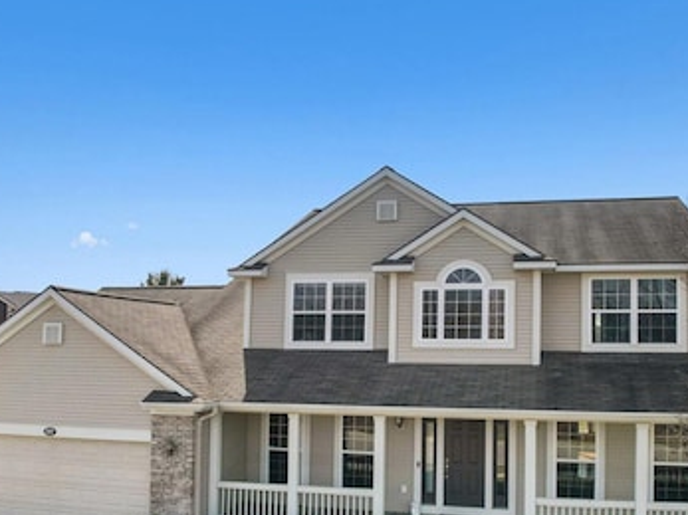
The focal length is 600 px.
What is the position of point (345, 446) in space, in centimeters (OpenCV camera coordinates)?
(7, 452, 1392)

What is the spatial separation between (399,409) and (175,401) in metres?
4.49

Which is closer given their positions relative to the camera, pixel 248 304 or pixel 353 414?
pixel 353 414

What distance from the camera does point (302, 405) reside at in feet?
40.6

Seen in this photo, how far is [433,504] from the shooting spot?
43.6 feet

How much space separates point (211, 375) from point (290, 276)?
3.19 m

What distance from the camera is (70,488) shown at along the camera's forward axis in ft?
43.0

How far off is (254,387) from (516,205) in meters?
9.19

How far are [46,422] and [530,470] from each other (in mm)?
10326

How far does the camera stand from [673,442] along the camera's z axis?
1198 centimetres

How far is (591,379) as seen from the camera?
39.6 ft

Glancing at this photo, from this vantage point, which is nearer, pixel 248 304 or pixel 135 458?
pixel 135 458

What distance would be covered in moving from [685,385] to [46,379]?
13437 mm

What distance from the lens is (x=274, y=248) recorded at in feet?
50.7

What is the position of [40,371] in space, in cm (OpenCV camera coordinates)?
(-662, 257, 1354)

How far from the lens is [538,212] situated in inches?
659

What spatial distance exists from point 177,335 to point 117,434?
3226 millimetres

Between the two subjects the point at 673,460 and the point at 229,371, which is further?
the point at 229,371

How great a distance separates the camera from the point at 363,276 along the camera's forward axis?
1490 centimetres

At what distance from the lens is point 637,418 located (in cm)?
1065

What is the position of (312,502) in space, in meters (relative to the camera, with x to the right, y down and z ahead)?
(-0.66, 5.25, 12.45)
